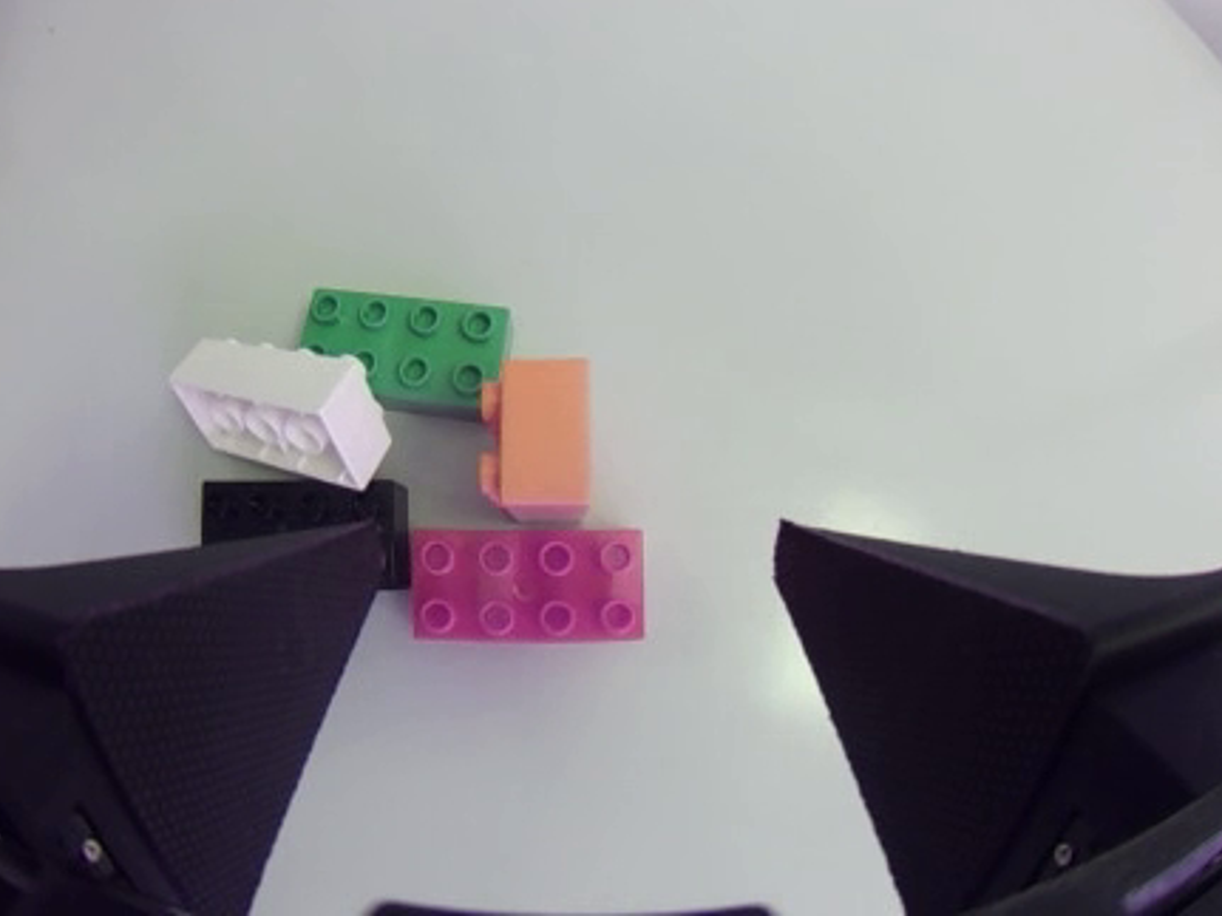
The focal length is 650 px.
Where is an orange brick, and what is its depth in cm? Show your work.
Location: (534, 404)
Endpoints: (534, 361), (534, 517)
Size in pixels = 517 - 361 = 156 px
True size ≈ 3.3 cm
Distance = focal length * true size / size in pixels = 650 * 3.3 / 156 = 13.8 cm
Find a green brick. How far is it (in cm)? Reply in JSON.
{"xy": [426, 344], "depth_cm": 18.3}
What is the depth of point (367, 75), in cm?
23.7
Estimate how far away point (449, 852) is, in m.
0.157
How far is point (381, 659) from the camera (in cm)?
17.5
